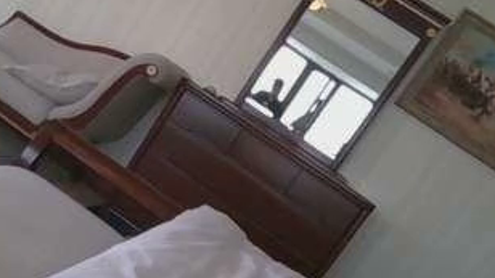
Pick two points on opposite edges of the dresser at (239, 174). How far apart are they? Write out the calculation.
True size ≈ 111.4 cm
Edges: (156, 122), (346, 242)
Size in the image = sqrt((346 - 156)^2 + (242 - 122)^2) = 225 px
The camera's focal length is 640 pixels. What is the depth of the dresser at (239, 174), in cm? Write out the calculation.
Depth = focal length * true size / size in the image = 640 * 111.4 / 225 = 316.9 cm
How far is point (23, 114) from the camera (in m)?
3.102
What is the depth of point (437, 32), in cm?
332.2
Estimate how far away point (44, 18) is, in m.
3.773
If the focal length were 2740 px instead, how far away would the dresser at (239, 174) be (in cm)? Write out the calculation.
Depth = focal length * true size / size in the image = 2740 * 111.4 / 225 = 1356.6 cm
